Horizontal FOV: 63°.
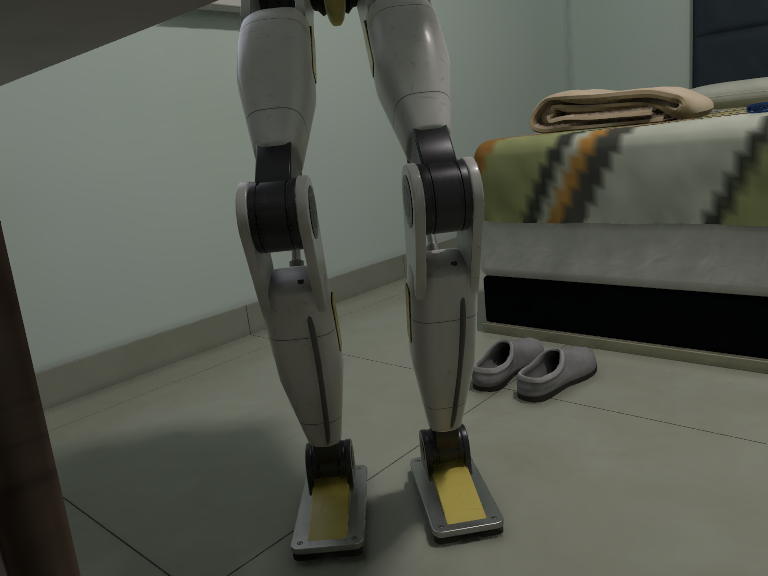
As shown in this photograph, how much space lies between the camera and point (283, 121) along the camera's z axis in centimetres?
80.8

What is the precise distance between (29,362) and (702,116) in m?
1.732

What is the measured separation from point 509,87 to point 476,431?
2.329m

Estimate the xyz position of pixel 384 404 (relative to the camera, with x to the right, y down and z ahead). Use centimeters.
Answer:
(0.1, 26.2, 141.3)

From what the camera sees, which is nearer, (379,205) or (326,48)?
(326,48)

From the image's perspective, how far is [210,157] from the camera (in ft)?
6.260

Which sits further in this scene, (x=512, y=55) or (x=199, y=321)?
(x=512, y=55)

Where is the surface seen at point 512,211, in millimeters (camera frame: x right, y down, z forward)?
(339, -202, 1658)

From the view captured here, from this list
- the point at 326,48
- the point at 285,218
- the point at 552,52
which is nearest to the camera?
the point at 285,218

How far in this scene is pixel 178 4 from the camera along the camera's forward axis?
18.8cm

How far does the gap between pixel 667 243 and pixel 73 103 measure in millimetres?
1490

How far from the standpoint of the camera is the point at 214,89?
1900mm

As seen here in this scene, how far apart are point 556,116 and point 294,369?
45.71 inches

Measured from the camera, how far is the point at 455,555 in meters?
0.888

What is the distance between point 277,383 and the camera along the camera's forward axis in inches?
63.35

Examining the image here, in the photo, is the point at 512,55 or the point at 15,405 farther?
the point at 512,55

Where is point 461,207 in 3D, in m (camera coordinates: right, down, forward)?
(0.094, -0.098, 0.761)

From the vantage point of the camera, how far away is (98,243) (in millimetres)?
1676

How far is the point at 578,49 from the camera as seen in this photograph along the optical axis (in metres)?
3.522

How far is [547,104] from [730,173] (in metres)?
0.543

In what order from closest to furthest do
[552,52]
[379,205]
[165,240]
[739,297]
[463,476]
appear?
[463,476] → [739,297] → [165,240] → [379,205] → [552,52]

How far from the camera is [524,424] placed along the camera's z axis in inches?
49.18

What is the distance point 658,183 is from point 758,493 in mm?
701
